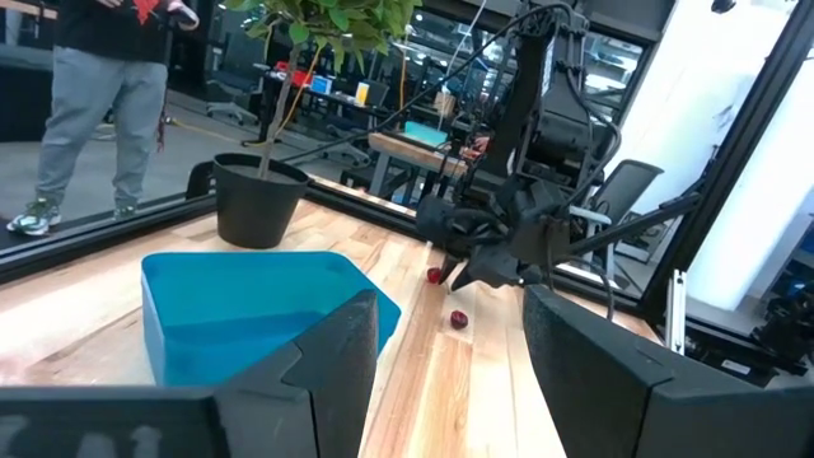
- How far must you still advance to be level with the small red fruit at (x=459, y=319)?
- 13.8 inches
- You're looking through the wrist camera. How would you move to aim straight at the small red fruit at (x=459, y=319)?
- 1.9 inches right, 8.7 inches down
